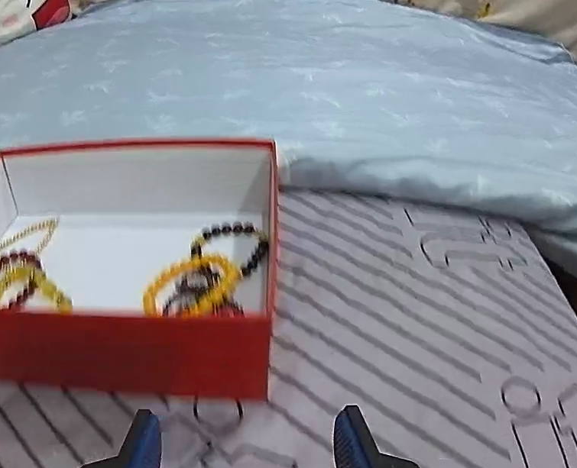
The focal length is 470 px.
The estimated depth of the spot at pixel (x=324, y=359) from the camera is 10.3 in.
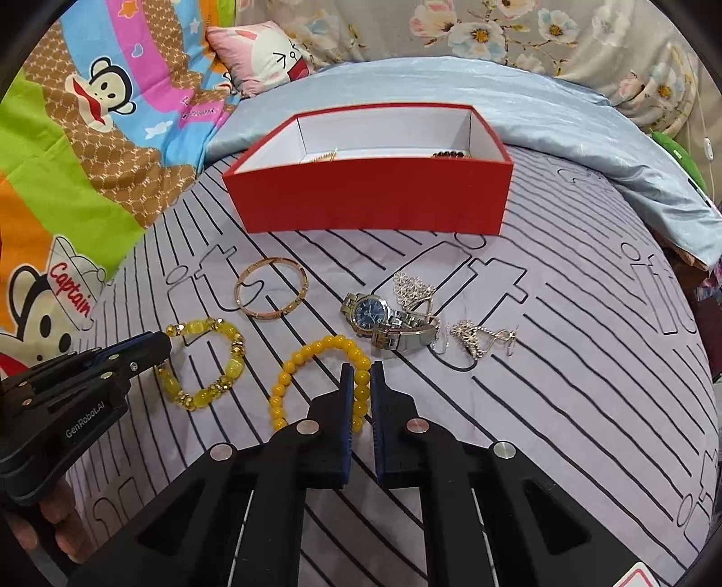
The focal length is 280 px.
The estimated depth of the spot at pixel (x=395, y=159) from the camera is 6.6 in.
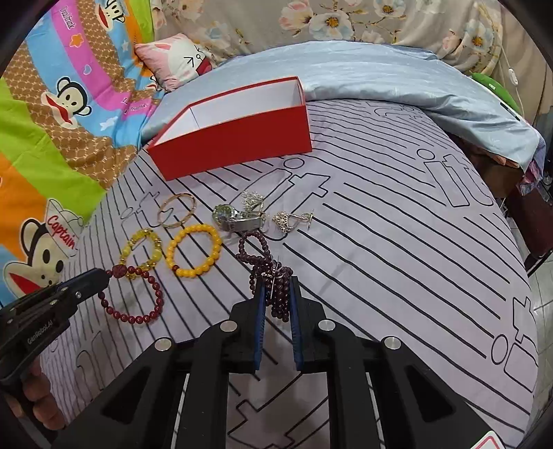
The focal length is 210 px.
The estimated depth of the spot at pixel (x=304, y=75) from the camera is 16.5 in.
